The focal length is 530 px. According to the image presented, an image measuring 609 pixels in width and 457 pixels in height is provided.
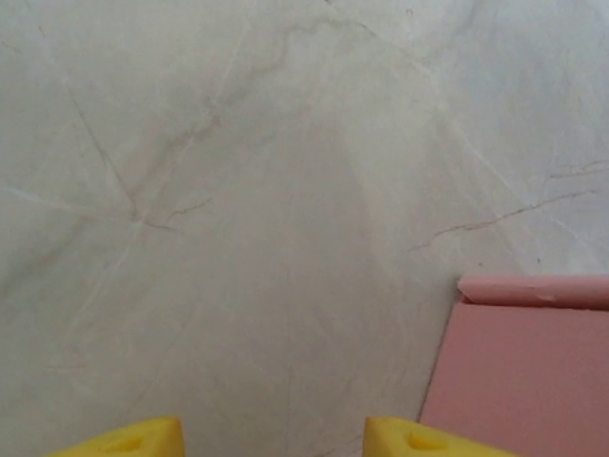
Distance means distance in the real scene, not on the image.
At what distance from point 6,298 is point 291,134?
0.068m

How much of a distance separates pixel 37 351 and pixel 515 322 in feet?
0.325

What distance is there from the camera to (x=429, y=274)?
13.5cm

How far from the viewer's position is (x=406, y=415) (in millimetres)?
128

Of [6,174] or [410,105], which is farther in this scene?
[410,105]

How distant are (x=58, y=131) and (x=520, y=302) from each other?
0.105m

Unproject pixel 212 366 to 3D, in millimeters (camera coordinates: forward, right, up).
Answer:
(107, -19, -28)

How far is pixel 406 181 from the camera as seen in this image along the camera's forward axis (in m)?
0.135

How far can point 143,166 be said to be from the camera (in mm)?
106

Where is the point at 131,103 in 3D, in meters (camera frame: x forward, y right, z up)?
(0.106, -0.035, 0.025)

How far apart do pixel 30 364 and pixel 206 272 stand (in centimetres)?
3.7

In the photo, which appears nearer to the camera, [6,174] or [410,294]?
[6,174]

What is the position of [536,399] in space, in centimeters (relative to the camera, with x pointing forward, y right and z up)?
(10.6, 4.6, -3.4)

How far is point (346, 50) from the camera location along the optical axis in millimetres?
131

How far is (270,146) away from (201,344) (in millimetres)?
46

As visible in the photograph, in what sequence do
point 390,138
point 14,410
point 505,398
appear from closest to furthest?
point 14,410
point 505,398
point 390,138

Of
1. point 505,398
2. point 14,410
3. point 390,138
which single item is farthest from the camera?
point 390,138

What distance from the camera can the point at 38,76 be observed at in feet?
0.322

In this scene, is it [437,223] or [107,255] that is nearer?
[107,255]

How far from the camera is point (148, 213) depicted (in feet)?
0.344

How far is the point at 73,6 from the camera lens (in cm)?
10.2

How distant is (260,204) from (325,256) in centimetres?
1.9

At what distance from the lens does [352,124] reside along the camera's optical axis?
0.129m
